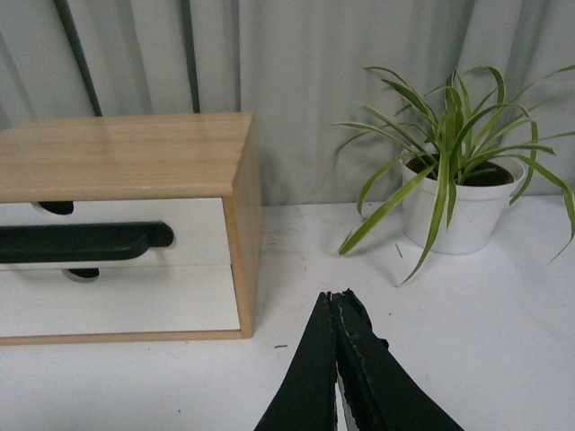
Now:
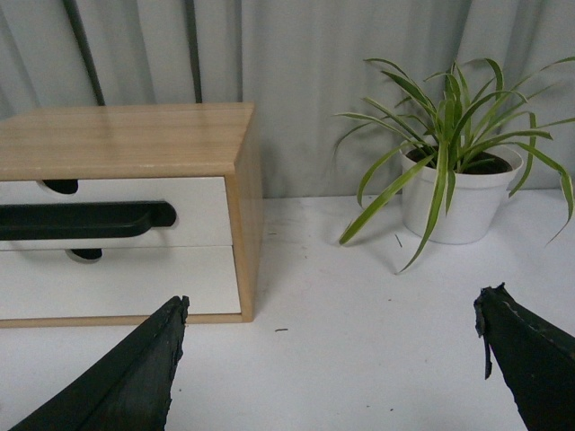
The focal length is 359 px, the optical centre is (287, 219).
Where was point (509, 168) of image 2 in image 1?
[511, 178]
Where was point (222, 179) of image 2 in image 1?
[220, 200]
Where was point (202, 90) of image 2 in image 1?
[200, 97]
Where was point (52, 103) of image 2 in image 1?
[48, 113]
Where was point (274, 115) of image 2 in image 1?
[273, 123]
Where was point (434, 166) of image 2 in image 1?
[435, 177]
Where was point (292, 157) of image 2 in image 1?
[291, 165]
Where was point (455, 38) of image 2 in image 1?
[456, 45]
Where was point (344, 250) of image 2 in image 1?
[344, 261]
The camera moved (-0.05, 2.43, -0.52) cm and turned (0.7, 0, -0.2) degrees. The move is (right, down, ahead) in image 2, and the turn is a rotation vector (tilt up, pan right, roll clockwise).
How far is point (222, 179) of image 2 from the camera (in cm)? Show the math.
In image 1: (220, 200)
Lens distortion: small
Corrected for the turn = (220, 200) rotated by (-0.7, 0, 0.2) degrees = (220, 204)
Disparity in y = 204 − 179 = 25 px
Pixels from centre = 204 − 219 = -15 px
Depth = (focal length × move down − pixels from centre × move ahead) ÷ disparity = (359 × 2.43 − (-15) × (-0.52)) ÷ 25 = (872.37 − 7.8) ÷ 25 = 864.57 ÷ 25 = 34.6 cm
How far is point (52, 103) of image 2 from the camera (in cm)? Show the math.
In image 1: (48, 113)
Lens distortion: small
Corrected for the turn = (48, 113) rotated by (-0.7, 0, 0.2) degrees = (49, 117)
Disparity in y = 117 − 103 = 14 px
Pixels from centre = 117 − 219 = -102 px
Depth = (focal length × move down − pixels from centre × move ahead) ÷ disparity = (359 × 2.43 − (-102) × (-0.52)) ÷ 14 = (872.37 − 53.04) ÷ 14 = 819.33 ÷ 14 = 58.5 cm
